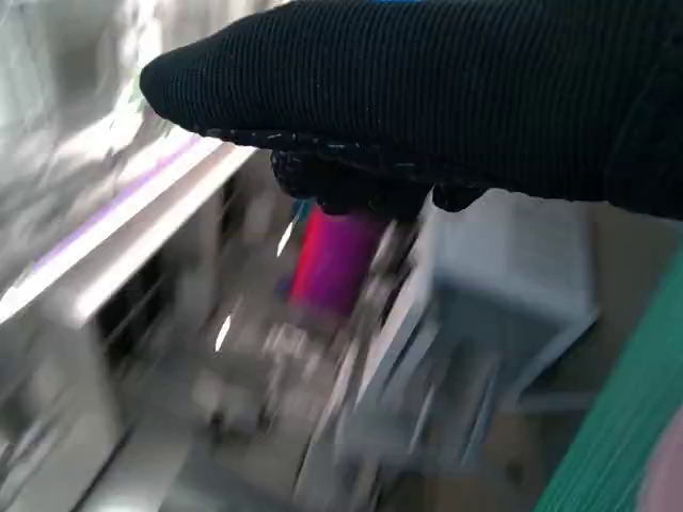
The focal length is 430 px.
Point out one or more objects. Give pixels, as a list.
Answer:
- glove (427,95)

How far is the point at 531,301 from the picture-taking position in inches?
51.77

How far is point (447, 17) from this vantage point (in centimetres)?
5.6

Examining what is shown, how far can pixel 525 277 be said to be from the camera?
4.356ft

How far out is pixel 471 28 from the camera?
2.16 inches

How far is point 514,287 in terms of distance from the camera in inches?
51.89

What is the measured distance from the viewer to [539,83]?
5.4cm

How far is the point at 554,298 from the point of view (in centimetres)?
130.1

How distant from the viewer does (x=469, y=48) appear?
0.180 feet
